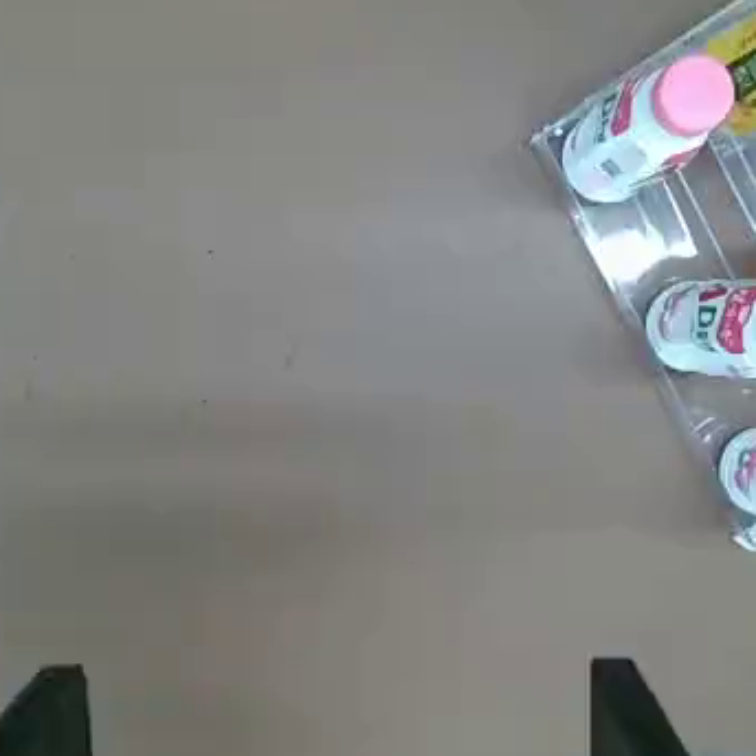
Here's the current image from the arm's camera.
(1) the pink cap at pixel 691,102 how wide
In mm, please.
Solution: 40 mm
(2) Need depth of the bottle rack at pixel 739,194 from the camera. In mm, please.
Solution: 625 mm
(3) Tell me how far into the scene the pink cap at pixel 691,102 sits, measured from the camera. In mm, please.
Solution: 438 mm
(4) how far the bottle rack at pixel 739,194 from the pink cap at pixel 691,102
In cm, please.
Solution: 21.3 cm
